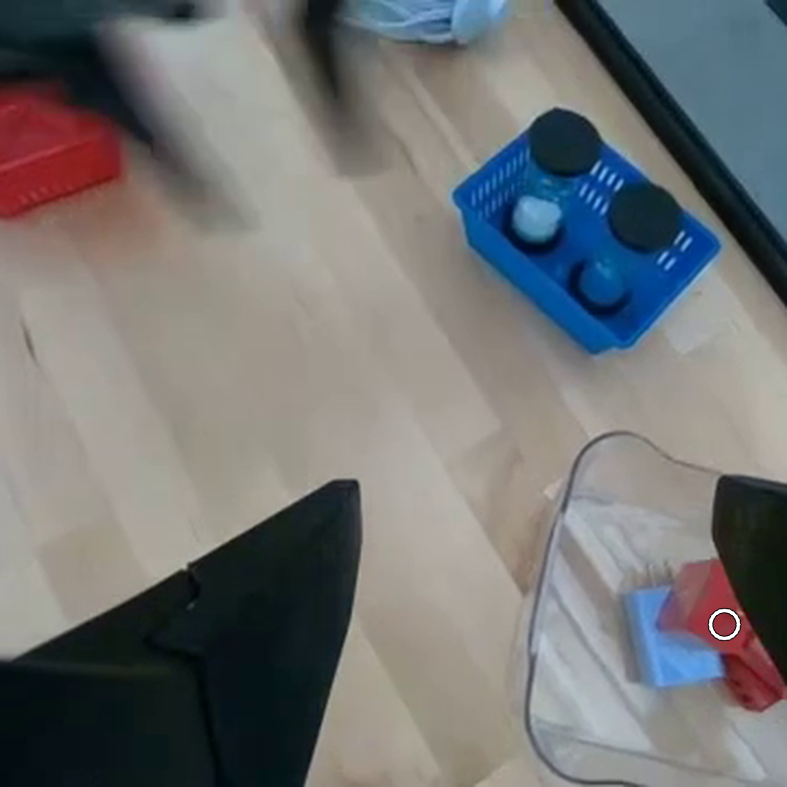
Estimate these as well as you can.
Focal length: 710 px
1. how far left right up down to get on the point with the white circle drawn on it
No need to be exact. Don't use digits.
Right by twelve centimetres, down by nineteen centimetres
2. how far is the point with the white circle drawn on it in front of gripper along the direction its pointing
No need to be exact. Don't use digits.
Twenty-one centimetres
